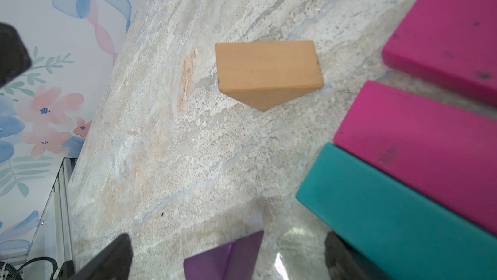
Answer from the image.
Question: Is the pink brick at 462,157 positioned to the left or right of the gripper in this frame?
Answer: It's right for the pink brick at 462,157.

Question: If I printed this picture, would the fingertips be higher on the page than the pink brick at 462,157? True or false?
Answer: False.

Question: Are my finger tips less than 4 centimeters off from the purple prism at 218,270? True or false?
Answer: true

